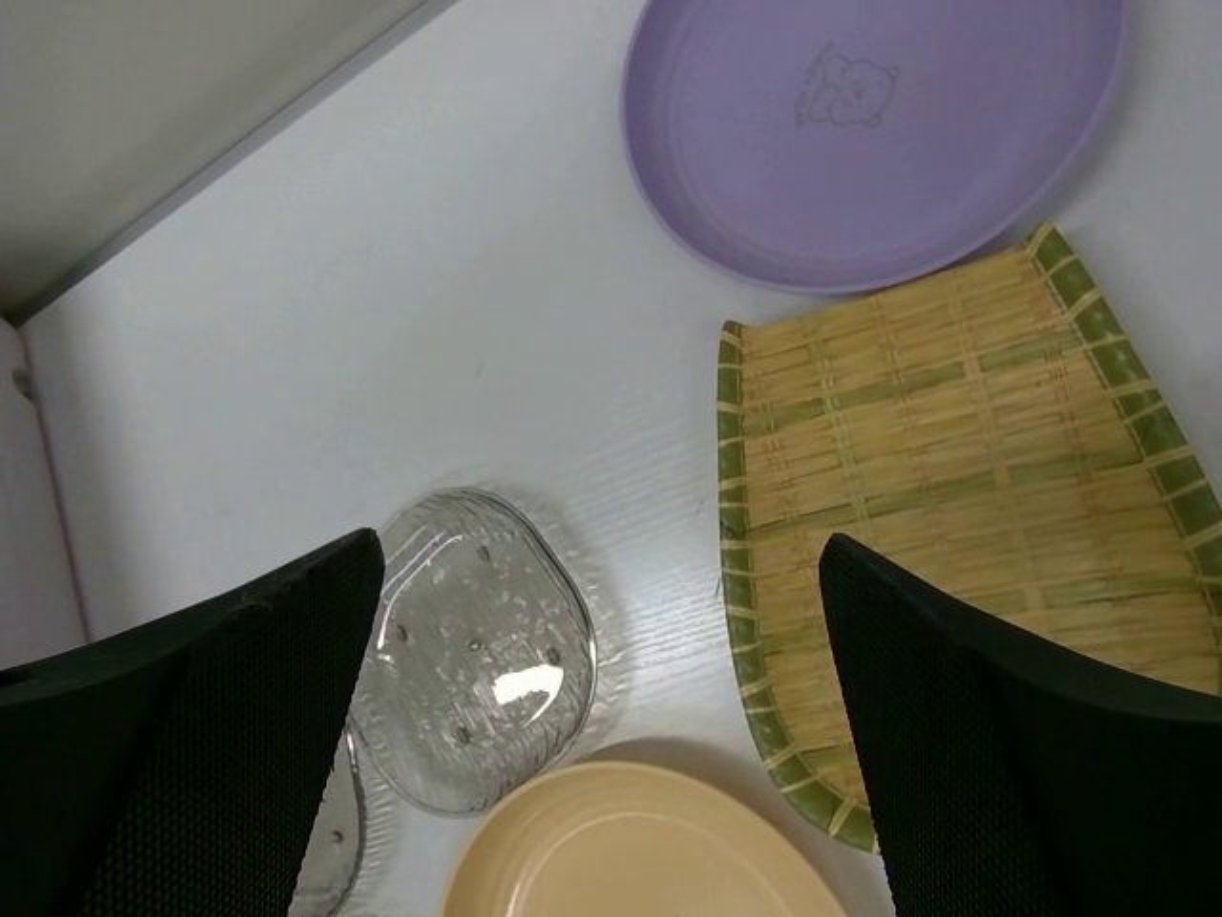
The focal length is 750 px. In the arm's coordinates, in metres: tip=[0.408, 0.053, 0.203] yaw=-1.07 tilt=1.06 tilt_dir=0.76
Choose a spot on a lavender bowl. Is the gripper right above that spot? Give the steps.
Lavender bowl: at (879, 134)
Going straight down, the gripper lands at: (788, 553)
Error right in the picture ≈ 0.040 m
Error up in the picture ≈ 0.175 m
Picture right, in the arm's axes = (cos(yaw), sin(yaw)) = (cos(-1.07), sin(-1.07)) = (0.480, -0.877)
Picture up, in the arm's axes = (-sin(yaw), cos(yaw)) = (0.877, 0.480)
Move = error right × picture right + error up × picture up = 0.040 × (0.480, -0.877) + 0.175 × (0.877, 0.480) = (0.173, 0.049) m
Target = tip + move = (0.408, 0.053) + (0.173, 0.049) = (0.581, 0.102) m
Distance to move = √(0.173² + 0.049²) = 0.180 m
Lined up (within 0.02 m)? 0.180 ≥ 0.02, so no
